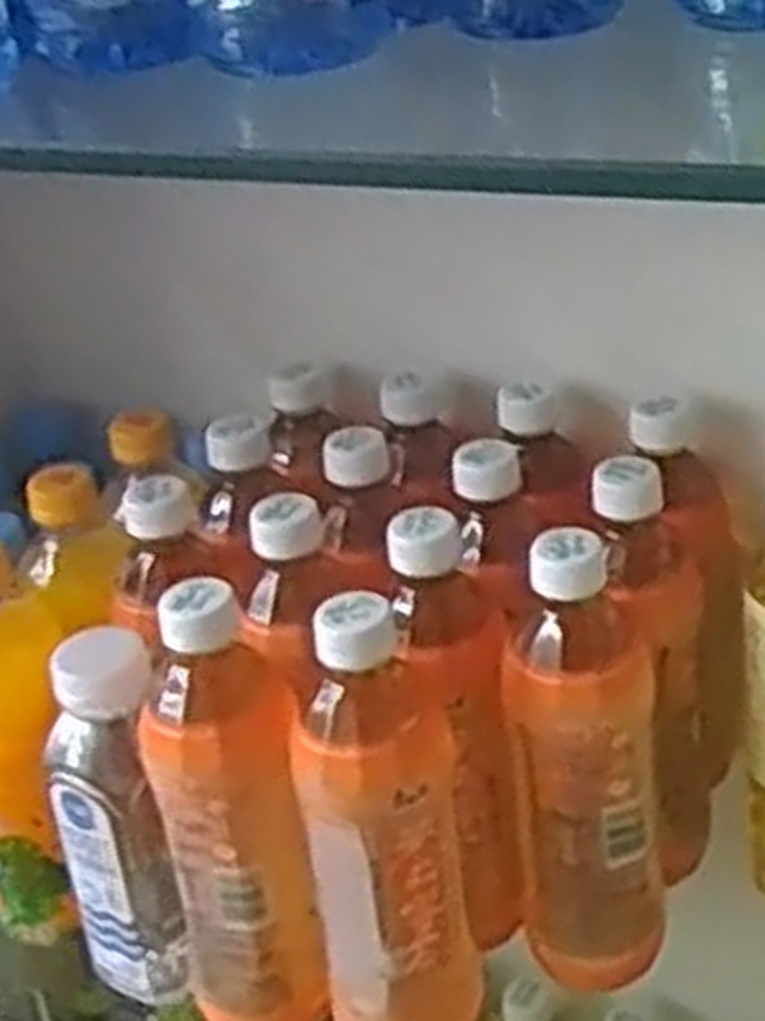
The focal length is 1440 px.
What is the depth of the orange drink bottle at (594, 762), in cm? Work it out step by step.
Edge pixels: (573, 526), (594, 994)
True span ≈ 20.4 cm
Span in the image = √((594 − 573)² + (994 − 526)²) = 468 px
Distance = focal length × true span / span in the image = 1440 × 20.4 / 468 = 62.8 cm
